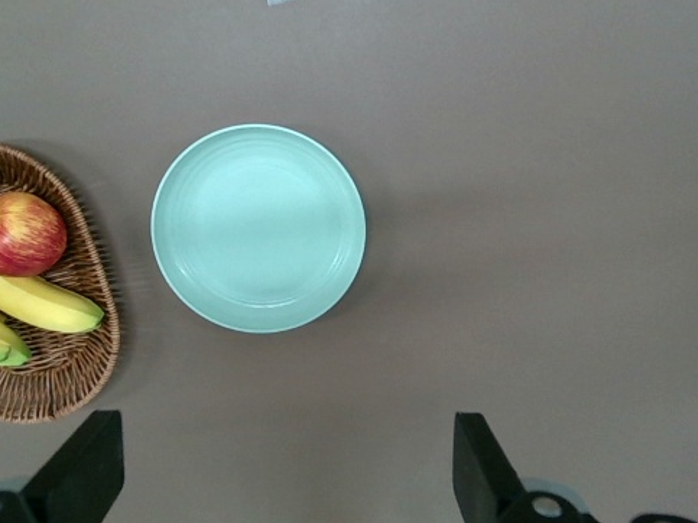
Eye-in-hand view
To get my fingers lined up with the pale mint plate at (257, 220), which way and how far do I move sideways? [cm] left: 5.5 centimeters
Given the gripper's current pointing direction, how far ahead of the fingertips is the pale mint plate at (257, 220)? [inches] 14.7 inches
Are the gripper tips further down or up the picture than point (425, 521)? up
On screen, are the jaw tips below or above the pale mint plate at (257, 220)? below
